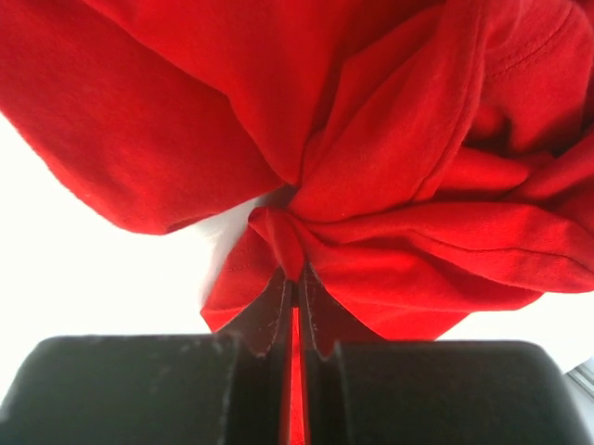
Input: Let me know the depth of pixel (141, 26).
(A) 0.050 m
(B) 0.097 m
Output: (B)
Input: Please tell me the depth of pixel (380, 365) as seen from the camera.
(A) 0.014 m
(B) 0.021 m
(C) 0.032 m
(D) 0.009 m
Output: (C)
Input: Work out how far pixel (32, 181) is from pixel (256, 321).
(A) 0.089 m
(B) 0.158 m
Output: (A)
